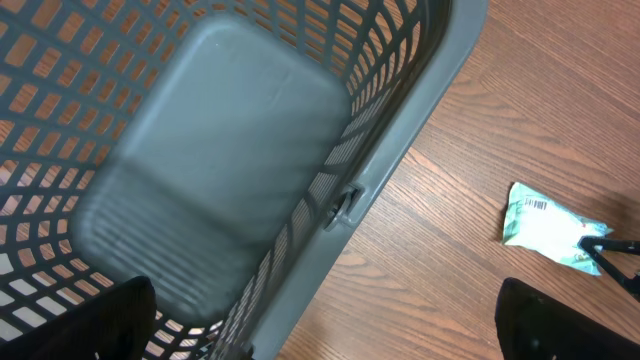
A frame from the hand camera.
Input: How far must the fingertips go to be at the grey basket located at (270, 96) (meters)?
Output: 0.358 meters
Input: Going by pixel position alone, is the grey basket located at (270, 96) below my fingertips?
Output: no
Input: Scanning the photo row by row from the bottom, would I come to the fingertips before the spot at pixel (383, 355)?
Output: no
